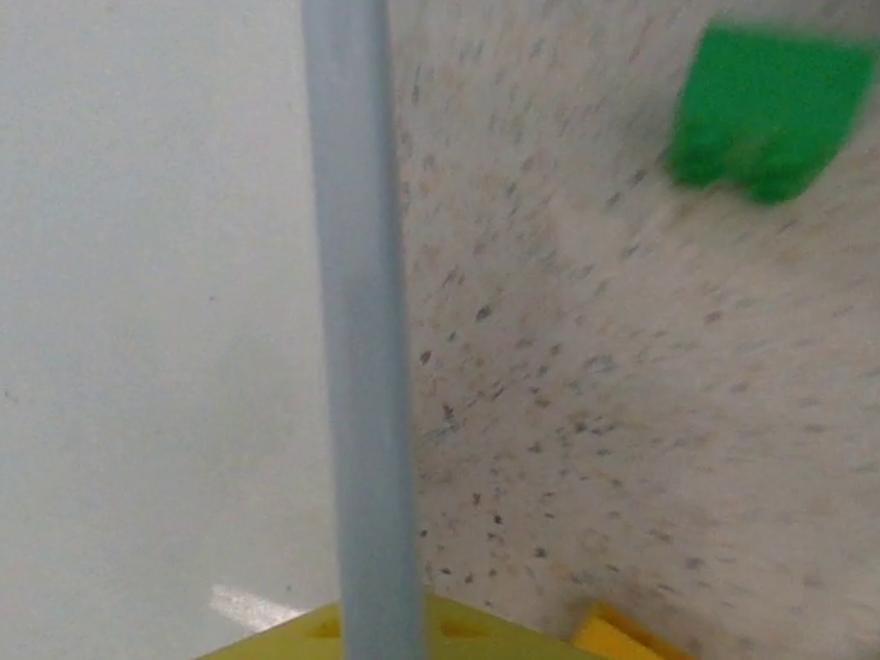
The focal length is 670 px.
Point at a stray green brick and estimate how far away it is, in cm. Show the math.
Position in the image: (771, 98)
Edge pixels: (681, 91), (849, 130)
Size in the image = sqrt((849 - 681)**2 + (130 - 91)**2) = 172 px
Physical size ~ 3.1 cm
Distance = focal length * physical size / size in the image = 670 * 3.1 / 172 = 12.1 cm
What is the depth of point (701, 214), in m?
0.157
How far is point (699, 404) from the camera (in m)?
0.155
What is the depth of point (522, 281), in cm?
17.0
